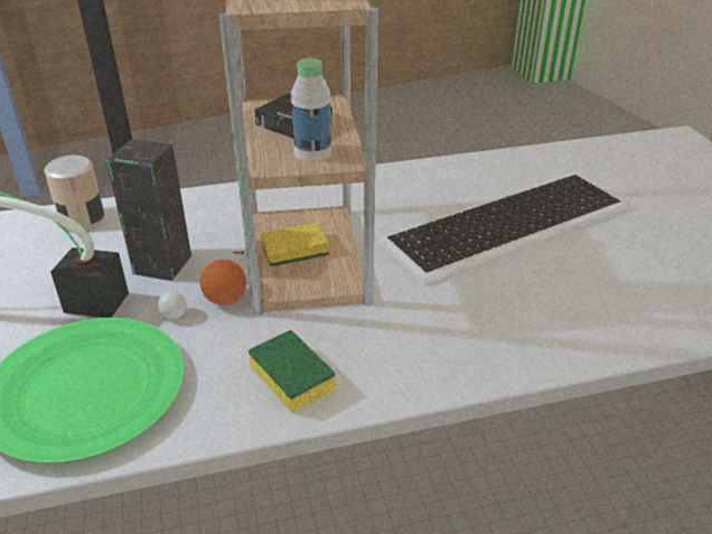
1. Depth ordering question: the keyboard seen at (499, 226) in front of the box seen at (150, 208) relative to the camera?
no
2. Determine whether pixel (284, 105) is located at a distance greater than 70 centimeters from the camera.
yes
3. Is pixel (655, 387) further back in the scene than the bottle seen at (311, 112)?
yes
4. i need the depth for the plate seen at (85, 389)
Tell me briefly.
Depth: 88.4 centimeters.
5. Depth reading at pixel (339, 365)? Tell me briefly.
About 92.3 centimeters.
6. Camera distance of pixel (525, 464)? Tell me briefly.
Estimated at 175.0 centimeters.
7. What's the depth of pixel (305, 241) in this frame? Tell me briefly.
Somewhere near 108.2 centimeters.
